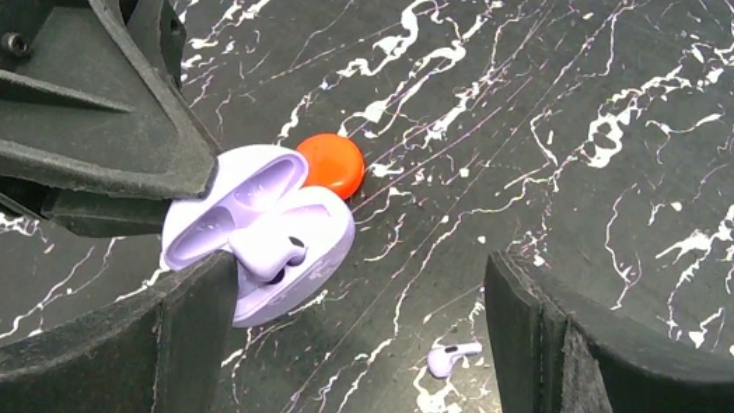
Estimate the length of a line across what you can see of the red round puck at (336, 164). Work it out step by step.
Physical span ≈ 4.7 cm
Opposite edges: (297, 151), (364, 175)
Apparent span = √((364 - 297)² + (175 - 151)²) = 71 px
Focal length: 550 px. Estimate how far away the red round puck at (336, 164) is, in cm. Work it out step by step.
Distance = focal length × physical span / apparent span = 550 × 4.7 / 71 = 36.4 cm
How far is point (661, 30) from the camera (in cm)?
40.8
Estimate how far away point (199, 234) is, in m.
0.153
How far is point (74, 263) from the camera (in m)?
0.366
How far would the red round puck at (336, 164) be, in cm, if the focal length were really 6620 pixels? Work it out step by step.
Distance = focal length × physical span / apparent span = 6620 × 4.7 / 71 = 438.2 cm
